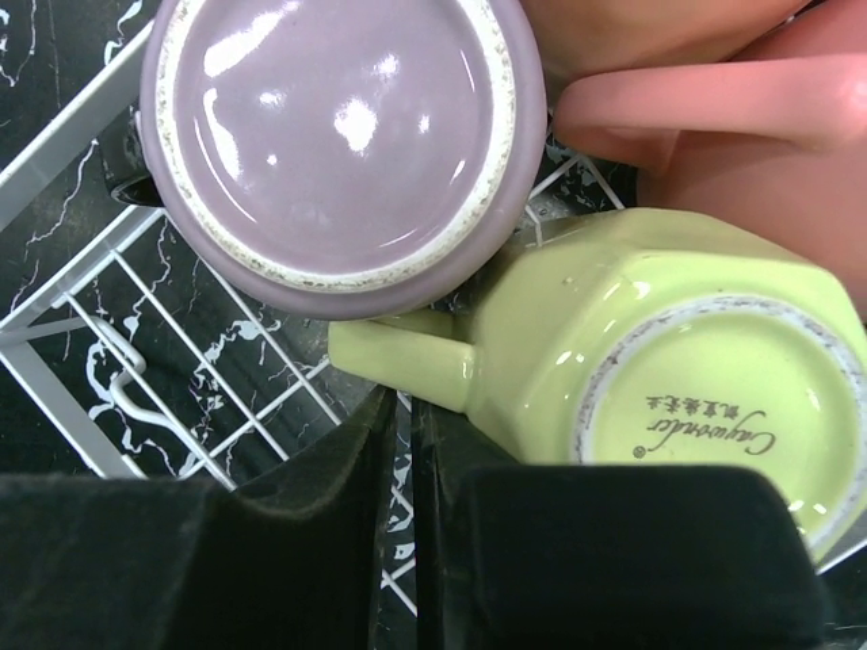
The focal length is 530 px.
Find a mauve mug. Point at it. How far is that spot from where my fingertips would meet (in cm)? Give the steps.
Where the fingertips would meet: at (405, 390), depth ≈ 14.9 cm
Mauve mug: at (344, 148), depth ≈ 10.4 cm
Forward = object depth - fingertip depth = 10.4 - 14.9 = -4.5 cm
Right of the fingertips ≈ -1.0 cm
Down from the fingertips ≈ -5.2 cm
Straight-line distance = sqrt(forward^2 + right^2 + down^2) = sqrt((-4.5)^2 + (-1.0)^2 + (-5.2)^2) = 6.9 cm
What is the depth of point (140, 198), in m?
0.155
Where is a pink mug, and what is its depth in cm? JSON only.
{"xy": [751, 141], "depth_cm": 11.4}
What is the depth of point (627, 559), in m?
0.031
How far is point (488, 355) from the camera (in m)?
0.112
